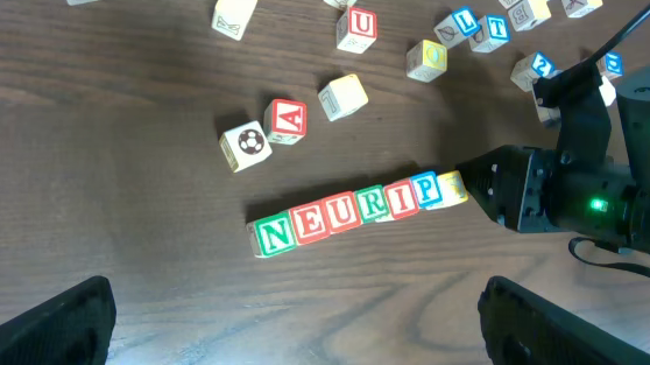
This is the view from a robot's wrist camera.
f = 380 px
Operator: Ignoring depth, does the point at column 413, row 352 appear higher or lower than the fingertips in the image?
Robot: Lower
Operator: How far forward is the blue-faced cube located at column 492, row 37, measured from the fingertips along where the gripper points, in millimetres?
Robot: 374mm
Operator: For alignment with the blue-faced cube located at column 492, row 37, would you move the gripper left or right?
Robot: Right
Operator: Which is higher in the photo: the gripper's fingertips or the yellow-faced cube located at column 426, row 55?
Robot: The yellow-faced cube located at column 426, row 55
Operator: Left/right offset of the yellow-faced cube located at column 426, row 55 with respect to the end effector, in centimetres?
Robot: 13.5cm to the right
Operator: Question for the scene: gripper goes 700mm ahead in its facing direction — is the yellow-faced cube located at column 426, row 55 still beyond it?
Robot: No
